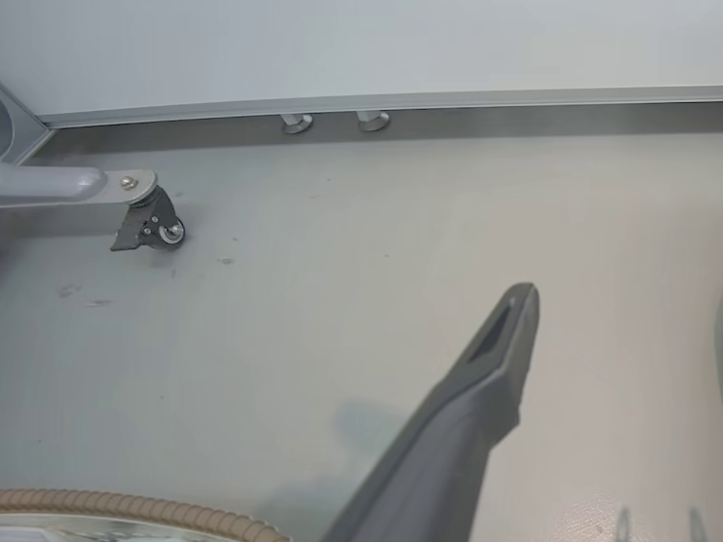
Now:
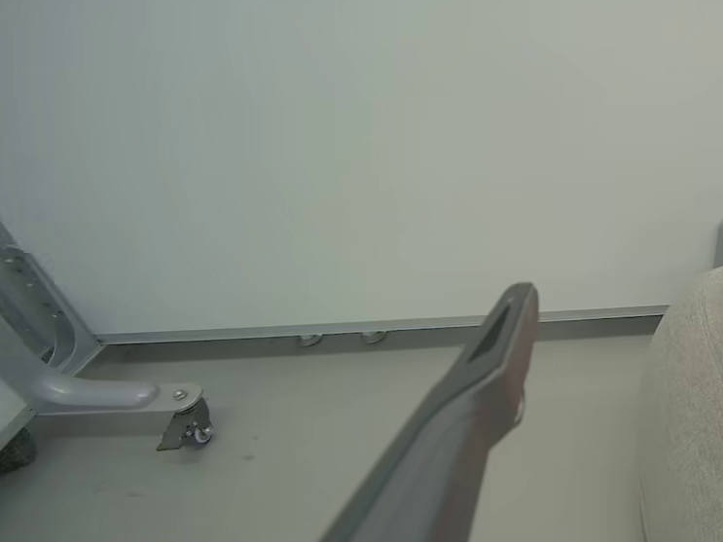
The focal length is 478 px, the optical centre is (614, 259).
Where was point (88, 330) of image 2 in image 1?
[27, 111]
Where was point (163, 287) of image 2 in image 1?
[87, 44]
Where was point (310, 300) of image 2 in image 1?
[275, 62]
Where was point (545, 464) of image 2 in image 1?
[592, 285]
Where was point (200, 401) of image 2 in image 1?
[158, 191]
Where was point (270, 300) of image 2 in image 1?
[223, 62]
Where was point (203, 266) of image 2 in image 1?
[124, 9]
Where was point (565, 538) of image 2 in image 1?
[619, 376]
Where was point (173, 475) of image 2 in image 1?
[144, 279]
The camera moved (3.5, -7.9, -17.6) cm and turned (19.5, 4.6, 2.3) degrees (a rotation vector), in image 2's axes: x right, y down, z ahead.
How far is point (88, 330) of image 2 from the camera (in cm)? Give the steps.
In image 1: (27, 111)
Lens distortion: too large to triangulate
Depth ~ 65.7 cm
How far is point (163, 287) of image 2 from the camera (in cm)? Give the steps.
In image 1: (87, 44)
Lens distortion: too large to triangulate
Depth ~ 63.2 cm
